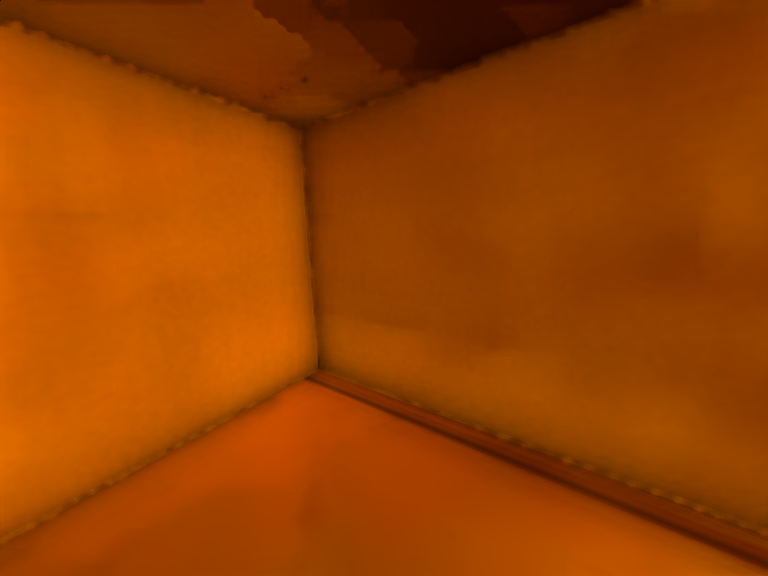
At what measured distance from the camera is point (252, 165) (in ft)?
0.779

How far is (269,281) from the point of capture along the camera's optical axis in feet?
0.855

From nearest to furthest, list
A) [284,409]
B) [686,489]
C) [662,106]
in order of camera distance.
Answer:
[662,106]
[686,489]
[284,409]

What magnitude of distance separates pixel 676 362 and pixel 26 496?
1.186 ft

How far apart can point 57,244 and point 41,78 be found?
0.086m

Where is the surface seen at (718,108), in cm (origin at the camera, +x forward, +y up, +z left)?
(12.4, 8.2, -15.2)

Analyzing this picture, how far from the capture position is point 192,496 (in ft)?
0.549

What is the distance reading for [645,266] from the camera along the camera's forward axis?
147 mm

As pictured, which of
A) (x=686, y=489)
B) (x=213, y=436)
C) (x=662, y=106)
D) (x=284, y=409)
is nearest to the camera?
(x=662, y=106)

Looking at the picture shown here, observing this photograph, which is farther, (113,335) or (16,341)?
(113,335)

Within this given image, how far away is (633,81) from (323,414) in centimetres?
29.8

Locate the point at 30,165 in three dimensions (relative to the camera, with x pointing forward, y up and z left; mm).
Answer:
(142, 64, 184)

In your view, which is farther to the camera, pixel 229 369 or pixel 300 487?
pixel 229 369

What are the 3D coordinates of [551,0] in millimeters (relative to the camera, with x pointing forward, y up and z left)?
(129, 136, -79)

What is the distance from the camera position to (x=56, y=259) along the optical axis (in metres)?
0.152

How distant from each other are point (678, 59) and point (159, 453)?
385mm

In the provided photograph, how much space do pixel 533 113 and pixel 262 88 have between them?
0.608ft

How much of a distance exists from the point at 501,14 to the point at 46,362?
0.304 m

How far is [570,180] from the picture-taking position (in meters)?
0.159

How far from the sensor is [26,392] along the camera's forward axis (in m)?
0.148

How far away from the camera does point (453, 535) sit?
14.2 cm

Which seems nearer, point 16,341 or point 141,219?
point 16,341

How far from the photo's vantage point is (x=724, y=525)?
143 millimetres
